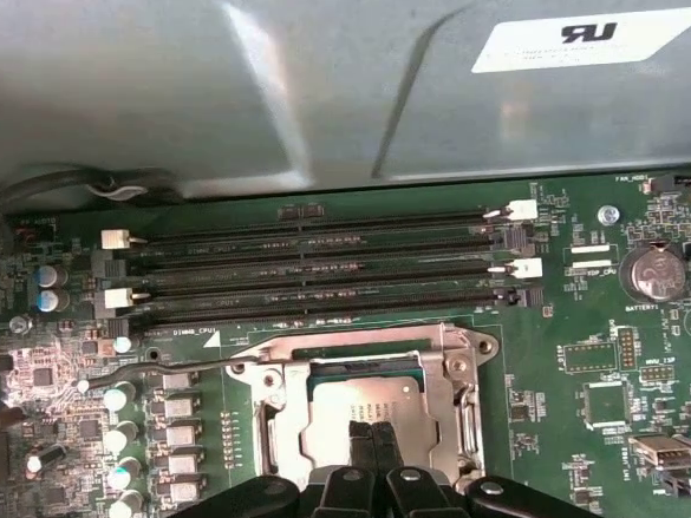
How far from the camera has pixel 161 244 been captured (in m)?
0.18

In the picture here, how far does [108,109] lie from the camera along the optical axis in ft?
0.32

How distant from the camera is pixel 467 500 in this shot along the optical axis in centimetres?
10.2

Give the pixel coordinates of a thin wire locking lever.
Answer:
[139,371]

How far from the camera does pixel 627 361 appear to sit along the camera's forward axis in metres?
0.18

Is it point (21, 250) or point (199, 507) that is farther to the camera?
point (21, 250)

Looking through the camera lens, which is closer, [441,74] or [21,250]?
[441,74]

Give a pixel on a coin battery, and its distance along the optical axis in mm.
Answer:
(651, 273), 174 mm

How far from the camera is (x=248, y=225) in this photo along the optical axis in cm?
17.8

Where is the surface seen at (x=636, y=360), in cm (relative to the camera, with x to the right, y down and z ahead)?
(11.2, 3.9, 17.9)

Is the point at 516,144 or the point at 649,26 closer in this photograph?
the point at 649,26

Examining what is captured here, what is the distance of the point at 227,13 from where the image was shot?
6.2 centimetres

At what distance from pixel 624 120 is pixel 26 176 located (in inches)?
6.70

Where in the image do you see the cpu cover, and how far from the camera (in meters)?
(463,375), 0.171 meters

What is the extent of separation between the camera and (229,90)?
91 millimetres

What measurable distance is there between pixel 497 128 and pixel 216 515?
108 millimetres

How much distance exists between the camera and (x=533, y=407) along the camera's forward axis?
7.01 inches

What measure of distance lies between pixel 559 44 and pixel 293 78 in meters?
0.04

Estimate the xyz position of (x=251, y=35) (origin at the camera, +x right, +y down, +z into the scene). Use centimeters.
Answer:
(-1.4, -3.2, 6.7)

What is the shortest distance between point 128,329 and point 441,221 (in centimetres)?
11.8

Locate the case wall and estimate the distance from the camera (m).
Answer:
(321, 76), 0.078 m
